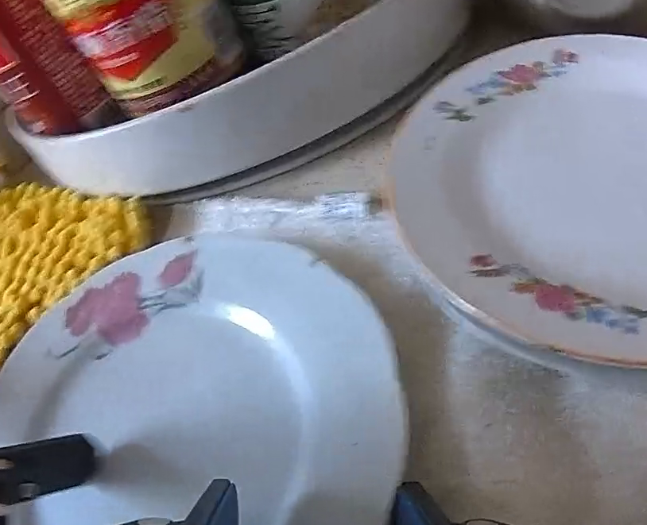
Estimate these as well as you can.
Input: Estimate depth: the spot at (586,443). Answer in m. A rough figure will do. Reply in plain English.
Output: The depth at the spot at (586,443) is 0.15 m.
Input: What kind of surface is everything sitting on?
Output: Everything sits on a pale, beige-looking countertop or tabletop with a slight sheen.
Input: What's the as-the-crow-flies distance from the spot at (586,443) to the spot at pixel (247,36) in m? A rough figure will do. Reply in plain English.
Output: In the real scene, the spot at (586,443) and the spot at pixel (247,36) are separated by 0.23 m, point to point.
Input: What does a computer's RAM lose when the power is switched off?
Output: The data stored in it
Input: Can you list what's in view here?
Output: There are two floral plates, a yellow knitted-looking cloth, a white round tray holding some containers, and black gripper parts at the bottom edge.
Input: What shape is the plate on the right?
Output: It is round, though part of it is out of the frame.
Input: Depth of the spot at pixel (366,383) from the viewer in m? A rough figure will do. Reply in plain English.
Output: In camera coordinates, the spot at pixel (366,383) has a depth of 0.16 m.
